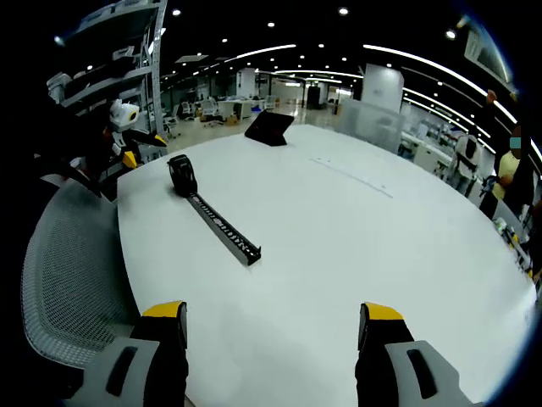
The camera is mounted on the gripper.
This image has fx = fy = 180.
**Question:** What's the distance from my viewpoint to pixel (x=262, y=71) (mm)?
**Answer:** 4612

**Question:** Between pixel (x=290, y=243) and pixel (x=230, y=174), which is nearer the lens?
**Answer:** pixel (x=290, y=243)

**Question:** Pixel (x=323, y=121) — depth (mm)?
**Answer:** 3915

